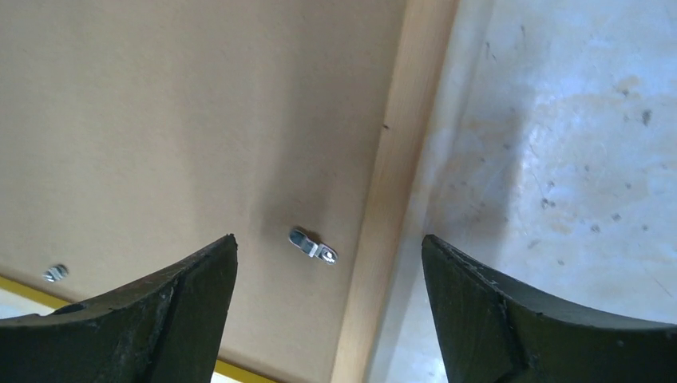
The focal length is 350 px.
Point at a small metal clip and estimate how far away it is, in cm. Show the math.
Pixel: (318, 250)
Opposite edges: (290, 233), (334, 261)
Size in pixels = √((334 - 290)² + (261 - 233)²) = 52 px
Actual size ≈ 2.5 cm
Depth = focal length × actual size / size in pixels = 350 × 2.5 / 52 = 16.8 cm
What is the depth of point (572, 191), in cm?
12.8
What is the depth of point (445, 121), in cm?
13.2
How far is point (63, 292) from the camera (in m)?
0.226
